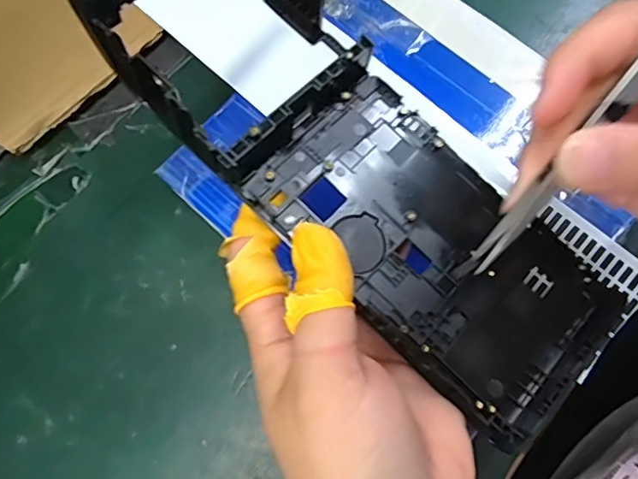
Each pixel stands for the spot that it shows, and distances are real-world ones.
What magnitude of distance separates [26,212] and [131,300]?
0.252 feet

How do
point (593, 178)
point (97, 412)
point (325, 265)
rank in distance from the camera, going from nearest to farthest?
point (593, 178) < point (325, 265) < point (97, 412)

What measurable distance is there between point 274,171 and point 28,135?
0.16 meters

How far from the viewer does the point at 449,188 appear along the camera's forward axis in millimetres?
204

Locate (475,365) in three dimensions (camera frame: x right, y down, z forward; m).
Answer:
(0.057, 0.044, 0.186)

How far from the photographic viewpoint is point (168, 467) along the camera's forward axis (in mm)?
256

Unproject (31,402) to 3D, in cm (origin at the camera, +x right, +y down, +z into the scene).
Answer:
(-13.4, 7.5, 26.7)

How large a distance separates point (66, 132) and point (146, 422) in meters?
0.16

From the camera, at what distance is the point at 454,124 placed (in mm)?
267

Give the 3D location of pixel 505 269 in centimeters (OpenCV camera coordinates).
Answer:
(7.2, 1.1, 19.5)

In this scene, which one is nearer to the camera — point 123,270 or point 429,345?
point 429,345

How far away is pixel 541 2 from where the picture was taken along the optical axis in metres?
0.30

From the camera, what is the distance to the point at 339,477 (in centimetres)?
14.8

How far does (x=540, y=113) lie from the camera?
145 mm

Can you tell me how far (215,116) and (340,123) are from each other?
10.3cm

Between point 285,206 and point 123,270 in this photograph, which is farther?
point 123,270

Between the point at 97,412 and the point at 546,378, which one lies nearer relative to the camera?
the point at 546,378

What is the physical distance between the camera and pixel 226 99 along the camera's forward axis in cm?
28.5

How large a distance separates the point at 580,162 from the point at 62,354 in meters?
0.25

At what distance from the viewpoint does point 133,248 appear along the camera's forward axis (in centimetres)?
27.9

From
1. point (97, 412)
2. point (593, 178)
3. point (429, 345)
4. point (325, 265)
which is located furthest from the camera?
point (97, 412)

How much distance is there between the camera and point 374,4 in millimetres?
291

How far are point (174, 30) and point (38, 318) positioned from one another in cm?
16.8
